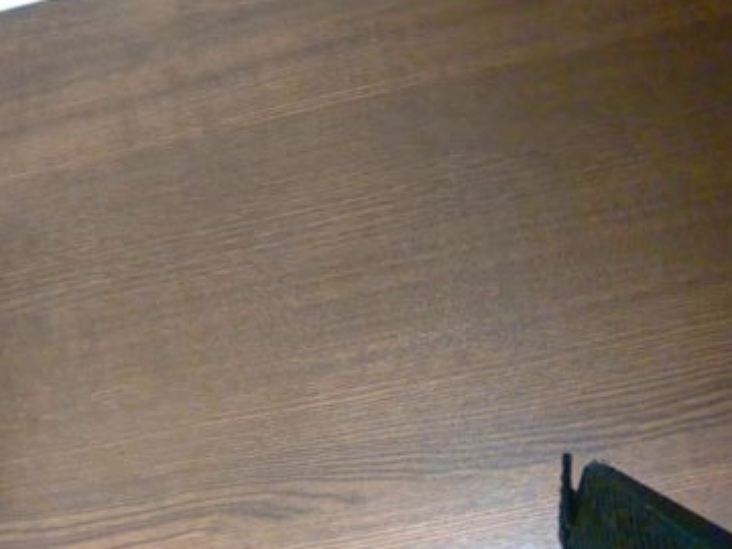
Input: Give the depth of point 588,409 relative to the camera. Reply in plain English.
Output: Looking through the camera, point 588,409 is about 464 mm away.
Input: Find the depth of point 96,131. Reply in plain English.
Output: From where the picture was taken, point 96,131 is about 471 mm away.
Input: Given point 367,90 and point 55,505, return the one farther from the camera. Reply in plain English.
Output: From the camera's viewpoint, the farther of point 367,90 and point 55,505 is point 367,90.
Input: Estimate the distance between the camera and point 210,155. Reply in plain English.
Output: The depth at point 210,155 is 475 mm.
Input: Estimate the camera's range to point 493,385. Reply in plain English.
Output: The camera's distance to point 493,385 comes out to 461 mm.
